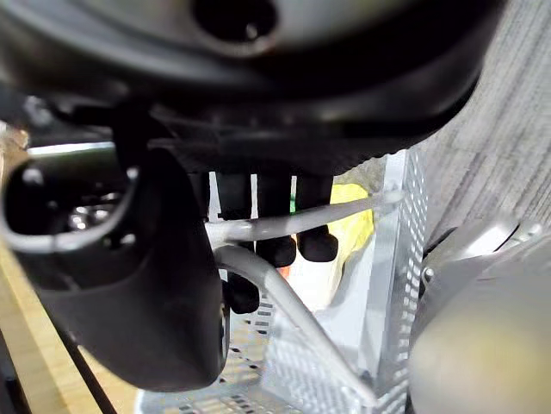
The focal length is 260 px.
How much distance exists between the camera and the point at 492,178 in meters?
0.54

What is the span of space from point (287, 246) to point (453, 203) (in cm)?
59.1

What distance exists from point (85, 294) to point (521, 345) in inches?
9.73

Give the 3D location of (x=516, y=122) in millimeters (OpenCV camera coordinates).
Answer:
(469, -176, 512)

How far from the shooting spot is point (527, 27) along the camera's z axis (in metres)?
0.50

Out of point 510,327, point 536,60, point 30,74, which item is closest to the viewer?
point 30,74

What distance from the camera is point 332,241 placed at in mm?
133

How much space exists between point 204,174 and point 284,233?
0.04 meters

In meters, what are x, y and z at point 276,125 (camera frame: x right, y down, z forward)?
(-0.001, -0.018, 0.055)

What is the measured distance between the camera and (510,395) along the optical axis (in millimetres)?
165

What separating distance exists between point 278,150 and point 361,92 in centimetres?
2.2

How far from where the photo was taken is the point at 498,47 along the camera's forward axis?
0.52 m

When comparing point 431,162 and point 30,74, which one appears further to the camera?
point 431,162

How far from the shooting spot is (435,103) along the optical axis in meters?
0.06

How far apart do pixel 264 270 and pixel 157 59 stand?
0.08m

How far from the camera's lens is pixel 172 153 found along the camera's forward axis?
0.06 m

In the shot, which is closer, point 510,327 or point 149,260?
point 149,260

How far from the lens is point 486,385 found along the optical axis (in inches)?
7.09

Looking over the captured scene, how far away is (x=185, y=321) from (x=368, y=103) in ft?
0.21

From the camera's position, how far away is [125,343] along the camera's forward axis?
0.05 metres

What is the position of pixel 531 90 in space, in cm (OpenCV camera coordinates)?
(49.3, -23.5, 49.9)

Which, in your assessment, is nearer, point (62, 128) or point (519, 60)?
point (62, 128)

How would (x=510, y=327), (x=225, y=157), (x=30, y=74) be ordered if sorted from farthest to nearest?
(x=510, y=327)
(x=225, y=157)
(x=30, y=74)
